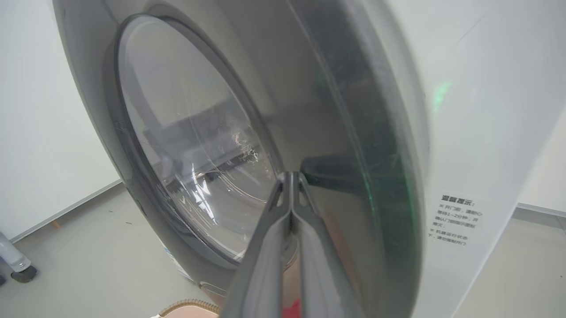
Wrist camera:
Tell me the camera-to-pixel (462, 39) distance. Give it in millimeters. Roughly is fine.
about 111 millimetres

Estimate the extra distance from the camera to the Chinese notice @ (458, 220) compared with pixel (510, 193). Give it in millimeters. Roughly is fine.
about 24 millimetres

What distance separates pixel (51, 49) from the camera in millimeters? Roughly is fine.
about 686 millimetres

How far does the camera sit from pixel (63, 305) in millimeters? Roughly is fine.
about 560 millimetres

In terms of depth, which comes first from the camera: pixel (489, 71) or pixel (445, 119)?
pixel (489, 71)

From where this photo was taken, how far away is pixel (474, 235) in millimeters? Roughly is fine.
about 157 millimetres

